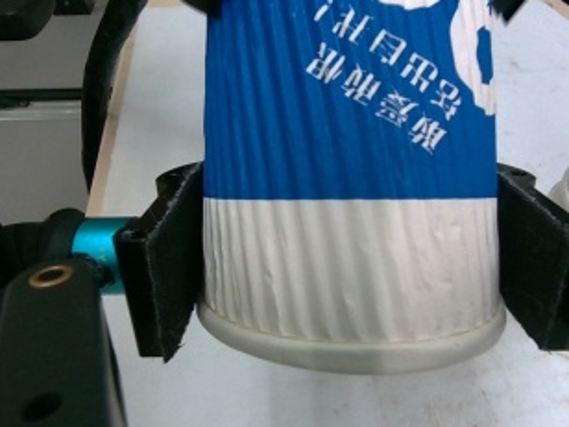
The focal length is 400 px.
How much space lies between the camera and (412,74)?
0.071 m

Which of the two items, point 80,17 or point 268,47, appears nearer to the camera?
point 268,47

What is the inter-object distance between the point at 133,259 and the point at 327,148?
0.136ft

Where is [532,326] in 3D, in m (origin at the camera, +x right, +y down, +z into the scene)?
(0.054, 0.025, 0.084)

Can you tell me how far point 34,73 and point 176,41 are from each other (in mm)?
1703

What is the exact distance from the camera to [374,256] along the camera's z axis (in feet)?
0.239

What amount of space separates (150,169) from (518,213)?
0.825 feet

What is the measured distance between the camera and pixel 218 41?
78 mm

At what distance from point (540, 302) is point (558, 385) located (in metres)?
0.150

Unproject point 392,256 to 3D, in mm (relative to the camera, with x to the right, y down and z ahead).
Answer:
(20, 8, 73)

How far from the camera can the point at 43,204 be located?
127.6cm

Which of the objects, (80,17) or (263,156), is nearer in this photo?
(263,156)

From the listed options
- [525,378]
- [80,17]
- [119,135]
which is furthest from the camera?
[80,17]

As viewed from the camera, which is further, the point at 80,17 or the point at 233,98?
the point at 80,17

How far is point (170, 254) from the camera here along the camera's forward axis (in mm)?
84

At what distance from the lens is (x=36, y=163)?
4.591 feet

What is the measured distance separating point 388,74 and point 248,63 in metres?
0.026

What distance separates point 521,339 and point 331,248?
0.186m

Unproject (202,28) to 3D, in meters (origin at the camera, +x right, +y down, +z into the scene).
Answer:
(-0.088, -0.198, 0.434)

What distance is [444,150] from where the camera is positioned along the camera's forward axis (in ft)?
0.243

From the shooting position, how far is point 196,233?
0.311ft

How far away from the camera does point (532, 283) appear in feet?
0.275

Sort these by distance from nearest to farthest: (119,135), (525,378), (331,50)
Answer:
(331,50) → (525,378) → (119,135)
